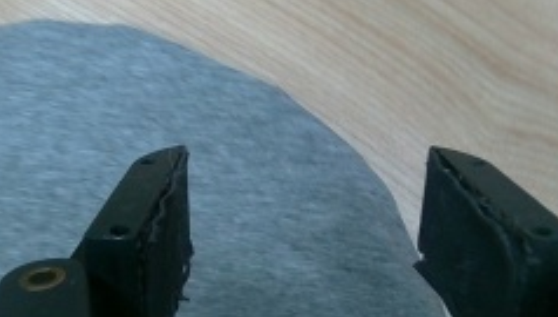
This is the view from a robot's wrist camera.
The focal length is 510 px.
The range from the camera to point (216, 170) is 136 millimetres.
The straight-line distance between point (151, 102) and point (399, 252) is 77 millimetres.
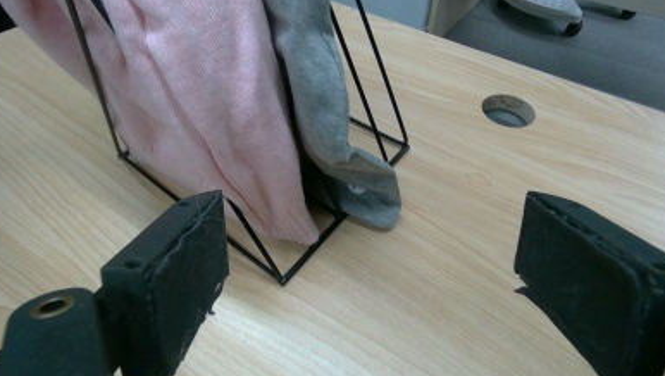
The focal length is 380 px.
The range from the camera to point (555, 164) is 308 millimetres.
The straight-line distance between point (281, 85) and point (572, 192) is 242 millimetres.
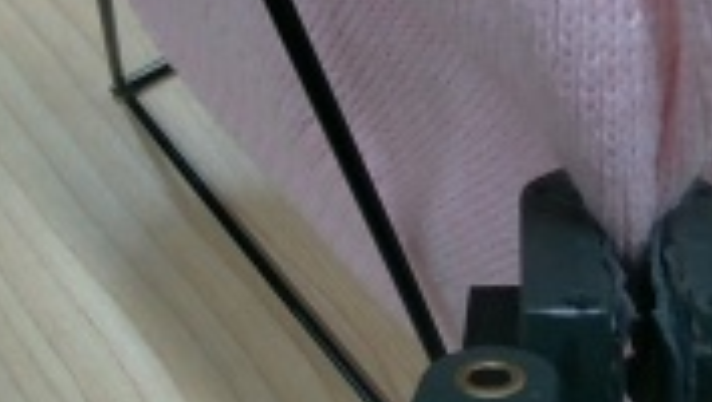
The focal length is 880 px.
The range from the camera to point (42, 311) is 244 millimetres.
The straight-line distance between point (657, 30) and point (275, 375) is 165 millimetres.
